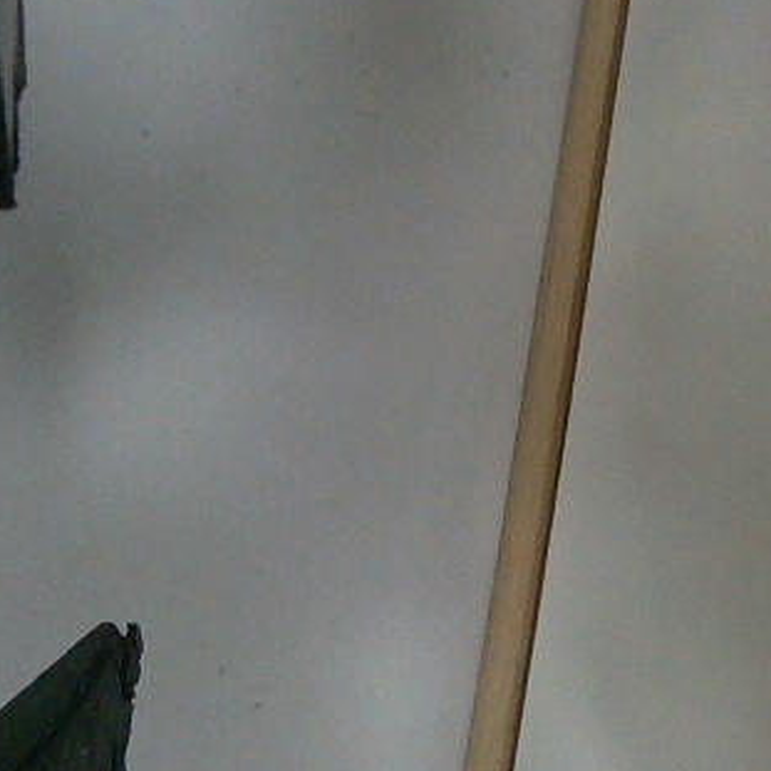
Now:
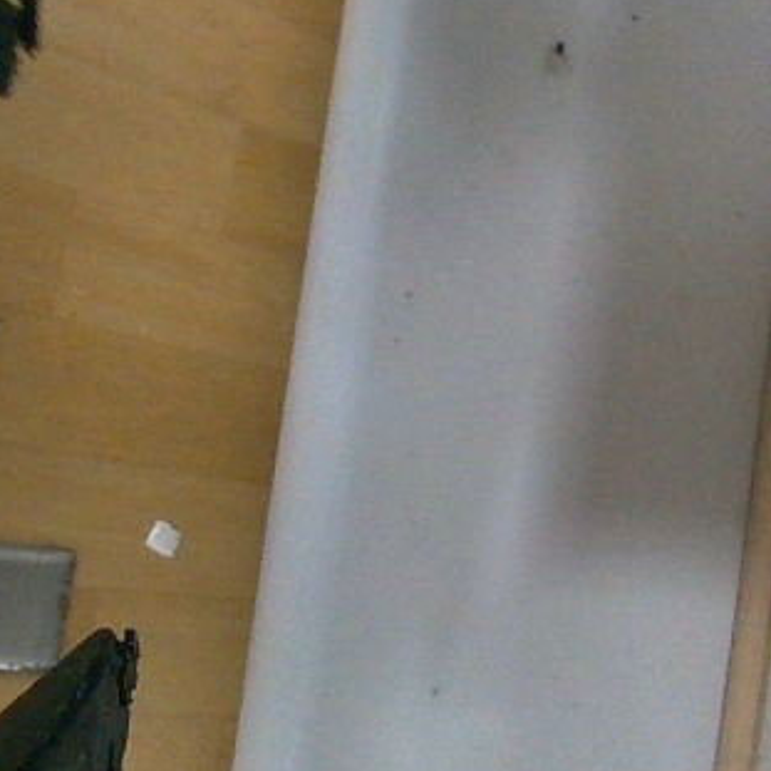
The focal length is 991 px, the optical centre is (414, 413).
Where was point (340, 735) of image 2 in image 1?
out of view
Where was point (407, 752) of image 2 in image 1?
out of view
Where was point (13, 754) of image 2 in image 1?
on the gripper
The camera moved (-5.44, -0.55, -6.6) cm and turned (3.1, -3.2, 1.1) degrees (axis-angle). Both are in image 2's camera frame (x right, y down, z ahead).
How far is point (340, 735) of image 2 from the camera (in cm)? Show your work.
Match in image 1: out of view, so can't triangulate
Estimated depth ≈ 24.5 cm
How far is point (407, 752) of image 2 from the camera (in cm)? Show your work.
Match in image 1: out of view, so can't triangulate
Estimated depth ≈ 25.5 cm
